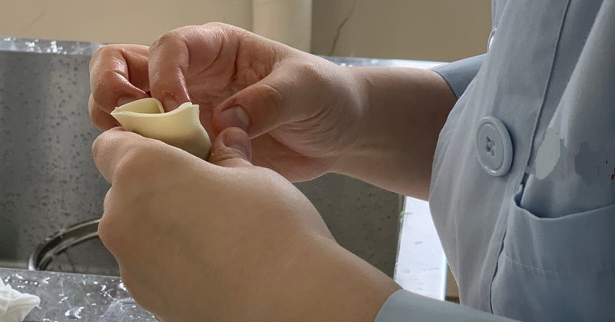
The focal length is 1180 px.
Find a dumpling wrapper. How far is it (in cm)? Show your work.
Position in the image: (166, 124)
Endpoints: (115, 107), (211, 142)
Span in pixels = sqrt((211 - 115)**2 + (142 - 107)**2) = 102 px
Real span ~ 5.0 cm
Depth = focal length * real span / span in pixels = 1180 * 5.0 / 102 = 57.8 cm
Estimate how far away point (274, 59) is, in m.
0.658
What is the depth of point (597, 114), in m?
0.474
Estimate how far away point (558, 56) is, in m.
0.503
